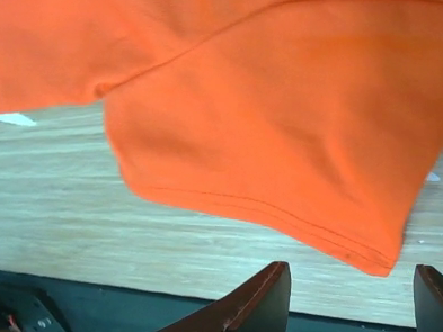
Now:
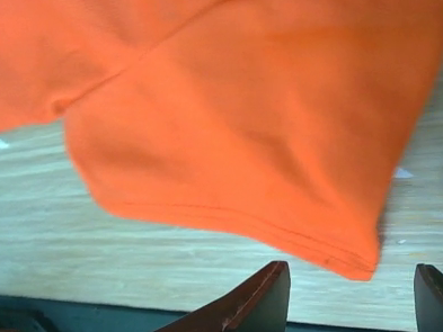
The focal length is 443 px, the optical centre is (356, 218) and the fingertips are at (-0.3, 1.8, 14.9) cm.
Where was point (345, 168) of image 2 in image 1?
[378, 168]
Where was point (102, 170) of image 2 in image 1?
[138, 154]
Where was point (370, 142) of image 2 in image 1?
[406, 146]
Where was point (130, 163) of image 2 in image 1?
[165, 149]
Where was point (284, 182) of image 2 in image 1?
[316, 178]
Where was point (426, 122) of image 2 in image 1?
out of view
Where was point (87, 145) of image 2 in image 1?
[126, 129]
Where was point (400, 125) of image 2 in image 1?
[438, 133]
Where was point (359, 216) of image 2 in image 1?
[385, 215]
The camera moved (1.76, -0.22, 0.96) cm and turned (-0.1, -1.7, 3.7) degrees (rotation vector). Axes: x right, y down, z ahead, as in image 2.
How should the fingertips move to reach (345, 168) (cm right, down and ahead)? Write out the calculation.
In image 1: (378, 168)
Lens distortion: small
With the camera's turn undone = (378, 168) rotated by (0.1, 1.7, -3.7) degrees = (388, 165)
Parallax in x = 388 - 345 = 43 px
Pixels from centre = 388 - 356 = 32 px
Depth = (focal length × move right - pixels from centre × move ahead) / parallax = (443 × 1.76 - 32 × 0.96) / 43 = (779.68 - 30.72) / 43 = 748.96 / 43 = 17.4 cm
Right of the camera = (x - centre x) × depth / focal length = (345 - 356) × 17.4 / 443 = -0.4 cm
Down from the camera = (y - centre y) × depth / focal length = (168 - 218) × 17.4 / 443 = -2.0 cm
Offset = (right, down, depth) - fingertips = (-0.4, -2.0, 17.4) - (-0.3, 1.8, 14.9) = (-0.1, -3.8, 2.5) cm
Between the fingers? no
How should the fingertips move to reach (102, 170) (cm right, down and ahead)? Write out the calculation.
In image 1: (138, 154)
Lens distortion: small
With the camera's turn undone = (138, 154) rotated by (0.1, 1.7, -3.7) degrees = (150, 168)
Parallax in x = 150 - 102 = 48 px
Pixels from centre = 150 - 356 = -206 px
Depth = (focal length × move right - pixels from centre × move ahead) / parallax = (443 × 1.76 - (-206) × 0.96) / 48 = (779.68 - (-197.76)) / 48 = 977.44 / 48 = 20.4 cm
Right of the camera ≈ -11.9 cm
Down from the camera ≈ -2.3 cm
Offset = (right, down, depth) - fingertips = (-11.9, -2.3, 20.4) - (-0.3, 1.8, 14.9) = (-11.6, -4.1, 5.5) cm
Between the fingers? no
